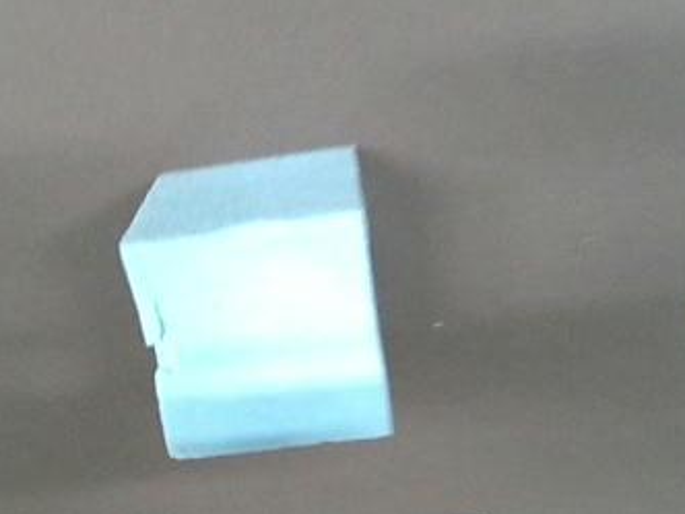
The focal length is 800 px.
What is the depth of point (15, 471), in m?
0.282
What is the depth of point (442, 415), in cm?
26.8
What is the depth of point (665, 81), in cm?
22.2
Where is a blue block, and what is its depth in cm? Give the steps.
Location: (242, 254)
Opposite edges: (141, 320), (372, 290)
Span in the image = sqrt((372 - 141)^2 + (320 - 290)^2) = 233 px
Real span ≈ 5.5 cm
Distance = focal length * real span / span in the image = 800 * 5.5 / 233 = 18.9 cm
